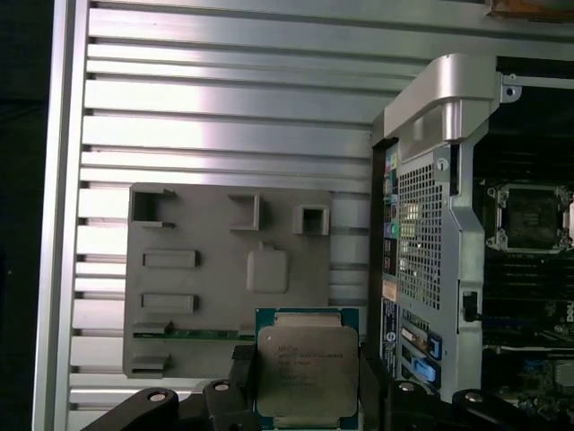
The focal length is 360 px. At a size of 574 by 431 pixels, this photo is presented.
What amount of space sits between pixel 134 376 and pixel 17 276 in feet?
3.67

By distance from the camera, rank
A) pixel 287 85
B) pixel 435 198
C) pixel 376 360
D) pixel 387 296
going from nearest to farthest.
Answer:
pixel 376 360, pixel 435 198, pixel 387 296, pixel 287 85

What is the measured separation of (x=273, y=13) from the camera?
401mm

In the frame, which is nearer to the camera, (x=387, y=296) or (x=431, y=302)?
(x=431, y=302)

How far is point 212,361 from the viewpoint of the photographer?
382 mm

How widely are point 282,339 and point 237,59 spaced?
13.46 inches

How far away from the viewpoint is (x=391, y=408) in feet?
0.33

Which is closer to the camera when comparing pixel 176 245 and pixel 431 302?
pixel 431 302

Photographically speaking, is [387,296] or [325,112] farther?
[325,112]

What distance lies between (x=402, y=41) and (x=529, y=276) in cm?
30.1

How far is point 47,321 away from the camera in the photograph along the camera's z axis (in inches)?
14.88

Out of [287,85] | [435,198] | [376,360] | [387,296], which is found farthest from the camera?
[287,85]

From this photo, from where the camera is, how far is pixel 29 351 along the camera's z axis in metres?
1.18

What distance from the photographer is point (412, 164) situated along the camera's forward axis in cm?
31.7

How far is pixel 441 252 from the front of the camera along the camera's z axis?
257mm

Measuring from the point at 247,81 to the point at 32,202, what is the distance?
3.744 feet

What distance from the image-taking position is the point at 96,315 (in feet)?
1.25

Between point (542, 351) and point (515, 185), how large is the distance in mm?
174

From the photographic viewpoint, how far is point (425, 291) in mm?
284

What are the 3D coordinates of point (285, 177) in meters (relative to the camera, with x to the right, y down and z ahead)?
(0.001, -0.047, 0.398)

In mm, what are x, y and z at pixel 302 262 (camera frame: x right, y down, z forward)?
(19, 47, 390)

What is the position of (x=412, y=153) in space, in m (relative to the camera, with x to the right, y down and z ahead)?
(0.114, -0.059, 0.320)

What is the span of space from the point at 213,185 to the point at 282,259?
0.558 feet
